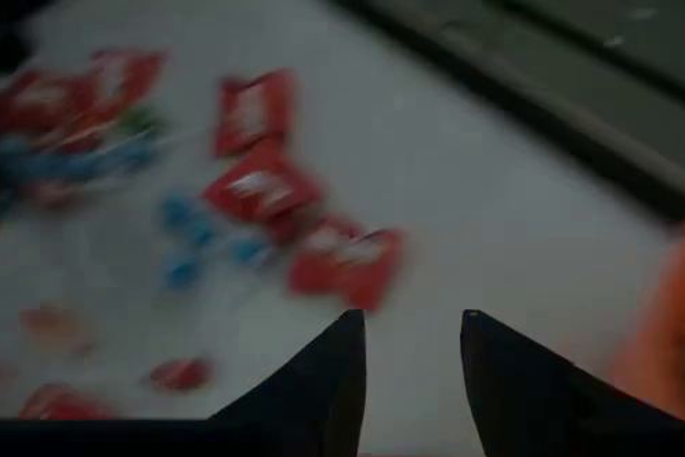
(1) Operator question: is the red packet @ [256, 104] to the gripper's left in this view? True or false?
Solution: True
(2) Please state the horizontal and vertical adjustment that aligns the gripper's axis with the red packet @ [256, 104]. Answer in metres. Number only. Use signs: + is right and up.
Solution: -0.115, 0.038
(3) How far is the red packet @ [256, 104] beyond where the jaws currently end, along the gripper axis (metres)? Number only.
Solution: 0.314
